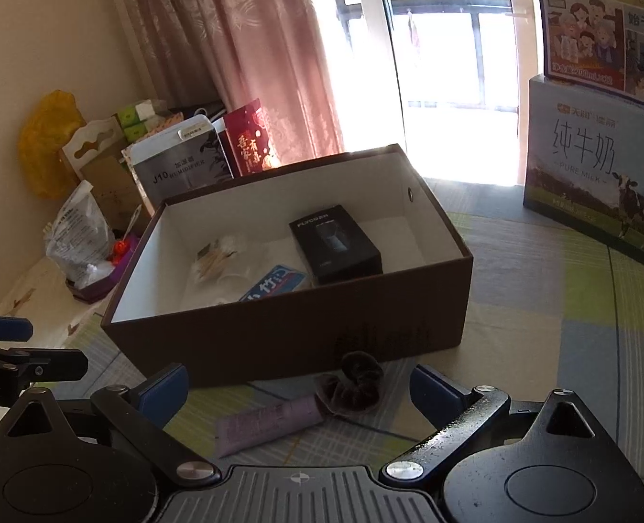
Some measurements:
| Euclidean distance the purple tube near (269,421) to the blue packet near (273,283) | 17.2 cm |
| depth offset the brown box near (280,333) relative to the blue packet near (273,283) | -11.7 cm |
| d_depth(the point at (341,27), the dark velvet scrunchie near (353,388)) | 105.7 cm |
